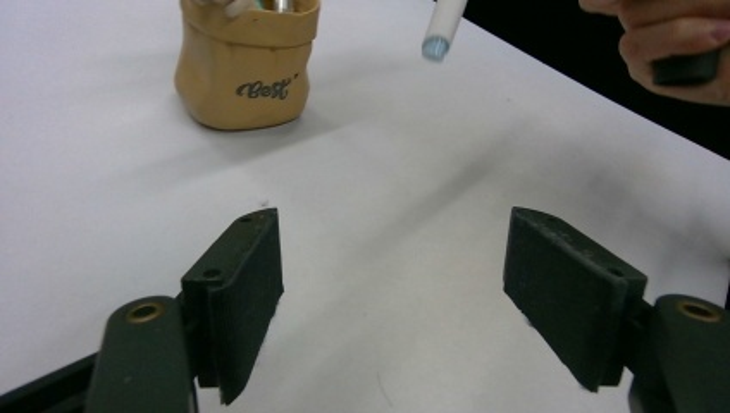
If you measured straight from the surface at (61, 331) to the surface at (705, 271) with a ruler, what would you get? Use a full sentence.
A straight line from the surface at (61, 331) to the surface at (705, 271) would be 379 millimetres long.
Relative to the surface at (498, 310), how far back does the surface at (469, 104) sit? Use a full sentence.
The additional distance from the camera to the surface at (469, 104), beyond the surface at (498, 310), is 159 millimetres.
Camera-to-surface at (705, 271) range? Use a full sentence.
The surface at (705, 271) has a depth from the camera of 265 millimetres.
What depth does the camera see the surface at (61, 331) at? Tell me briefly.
The surface at (61, 331) sits 139 millimetres from the camera.
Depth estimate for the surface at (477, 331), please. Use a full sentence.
The estimated depth of the surface at (477, 331) from the camera is 184 millimetres.
